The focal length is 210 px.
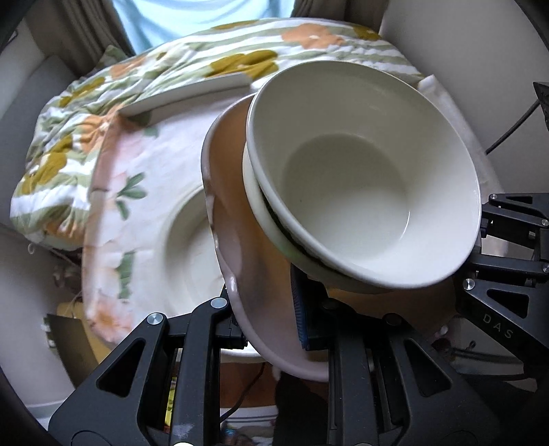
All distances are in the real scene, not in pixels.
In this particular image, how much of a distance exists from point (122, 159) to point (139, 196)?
0.10m

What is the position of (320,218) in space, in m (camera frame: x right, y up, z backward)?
(0.024, -0.004, -0.106)

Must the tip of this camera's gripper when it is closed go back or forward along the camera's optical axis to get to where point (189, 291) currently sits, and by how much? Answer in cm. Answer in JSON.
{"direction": "forward", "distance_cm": 6.8}

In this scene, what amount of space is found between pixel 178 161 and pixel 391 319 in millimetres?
299

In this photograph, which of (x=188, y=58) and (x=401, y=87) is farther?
(x=188, y=58)

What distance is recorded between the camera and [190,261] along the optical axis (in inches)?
8.37

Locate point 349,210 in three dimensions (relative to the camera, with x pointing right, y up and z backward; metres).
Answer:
(0.040, 0.000, -0.109)

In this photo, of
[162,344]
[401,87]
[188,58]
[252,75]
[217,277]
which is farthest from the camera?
[188,58]

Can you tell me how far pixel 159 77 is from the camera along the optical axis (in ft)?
2.14

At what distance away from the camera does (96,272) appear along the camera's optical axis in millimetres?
210

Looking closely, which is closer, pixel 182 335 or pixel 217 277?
pixel 182 335

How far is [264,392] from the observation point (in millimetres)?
606

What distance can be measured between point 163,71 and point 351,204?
95.2 centimetres

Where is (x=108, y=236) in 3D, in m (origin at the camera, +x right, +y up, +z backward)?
(-0.237, -0.037, -0.232)

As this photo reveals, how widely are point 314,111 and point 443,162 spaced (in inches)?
3.15

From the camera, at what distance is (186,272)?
0.21 metres

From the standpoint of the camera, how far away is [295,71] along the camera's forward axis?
0.08 m

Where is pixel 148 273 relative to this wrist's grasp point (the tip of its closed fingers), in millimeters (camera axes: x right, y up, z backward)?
(-154, -42, -87)

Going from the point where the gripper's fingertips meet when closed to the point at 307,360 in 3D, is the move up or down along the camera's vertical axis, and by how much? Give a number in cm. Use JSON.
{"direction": "down", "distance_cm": 2.4}

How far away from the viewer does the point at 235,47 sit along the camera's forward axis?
696mm

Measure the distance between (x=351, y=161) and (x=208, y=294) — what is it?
0.18m

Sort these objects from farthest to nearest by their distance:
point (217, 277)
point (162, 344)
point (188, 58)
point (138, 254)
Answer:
point (188, 58)
point (138, 254)
point (217, 277)
point (162, 344)

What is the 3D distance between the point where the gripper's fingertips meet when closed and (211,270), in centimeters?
10.3

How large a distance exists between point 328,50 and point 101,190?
3.025ft

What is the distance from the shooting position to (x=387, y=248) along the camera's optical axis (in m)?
0.10

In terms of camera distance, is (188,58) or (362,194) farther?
(188,58)

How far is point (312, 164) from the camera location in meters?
0.11
